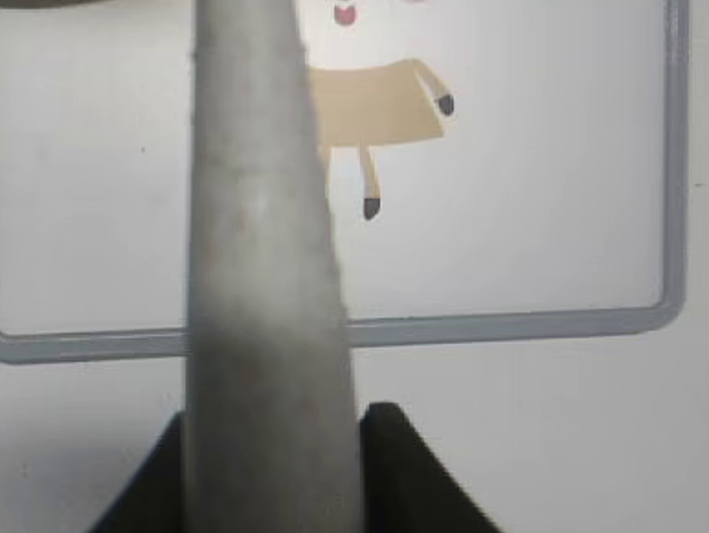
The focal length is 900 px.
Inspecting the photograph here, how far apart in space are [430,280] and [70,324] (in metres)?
0.11

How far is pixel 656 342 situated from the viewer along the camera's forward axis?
295 millimetres

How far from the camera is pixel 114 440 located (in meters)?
0.27

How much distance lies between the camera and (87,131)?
0.851ft

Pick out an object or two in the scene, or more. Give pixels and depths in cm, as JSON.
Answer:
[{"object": "grey handle", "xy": [261, 258], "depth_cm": 9.1}]

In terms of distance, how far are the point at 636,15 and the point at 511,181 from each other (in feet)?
0.20

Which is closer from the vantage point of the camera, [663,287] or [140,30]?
[140,30]

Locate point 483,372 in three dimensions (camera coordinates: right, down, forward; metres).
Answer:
(0.041, 0.034, 0.287)

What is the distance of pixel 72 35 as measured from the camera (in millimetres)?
257

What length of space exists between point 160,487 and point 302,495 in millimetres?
17

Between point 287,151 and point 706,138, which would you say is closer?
point 287,151

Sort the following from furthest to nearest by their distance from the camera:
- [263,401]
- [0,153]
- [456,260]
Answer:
[456,260]
[0,153]
[263,401]

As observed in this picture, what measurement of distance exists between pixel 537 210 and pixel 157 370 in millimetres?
126

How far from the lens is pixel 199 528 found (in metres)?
0.09

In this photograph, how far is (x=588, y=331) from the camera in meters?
0.29

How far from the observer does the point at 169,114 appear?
263 millimetres

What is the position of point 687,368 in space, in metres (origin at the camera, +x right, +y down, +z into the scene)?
(0.107, 0.033, 0.297)

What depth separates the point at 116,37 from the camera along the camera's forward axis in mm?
259
